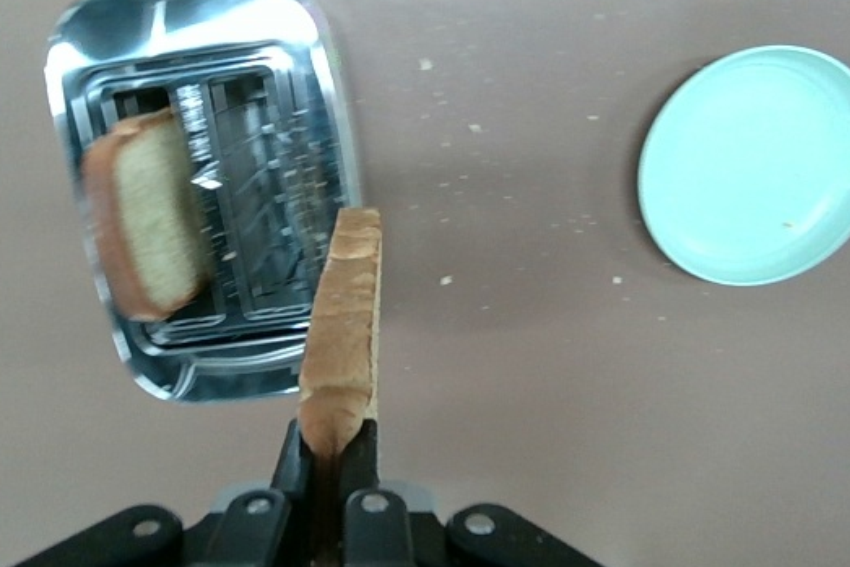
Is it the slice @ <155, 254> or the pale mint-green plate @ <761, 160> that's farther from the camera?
the pale mint-green plate
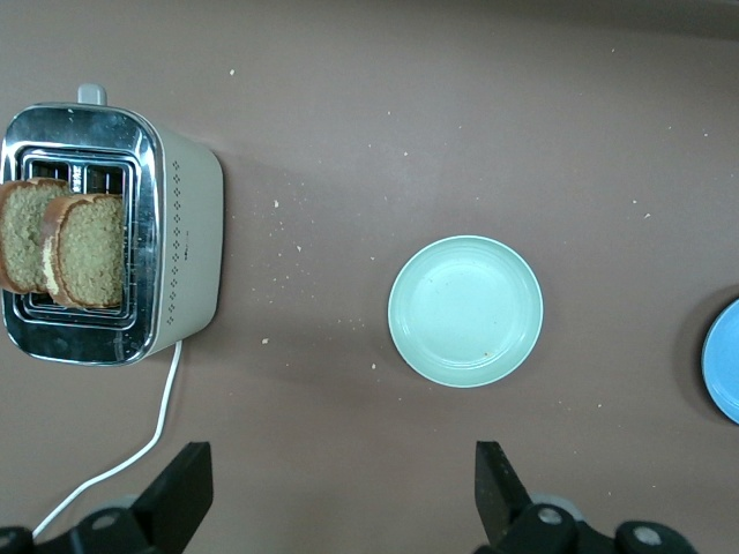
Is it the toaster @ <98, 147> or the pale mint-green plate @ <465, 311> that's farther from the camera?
the pale mint-green plate
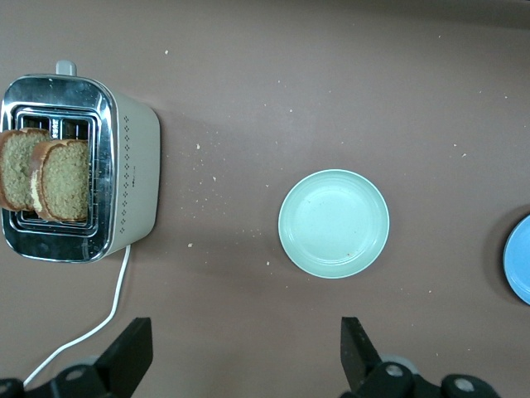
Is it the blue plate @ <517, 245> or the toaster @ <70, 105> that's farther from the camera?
the blue plate
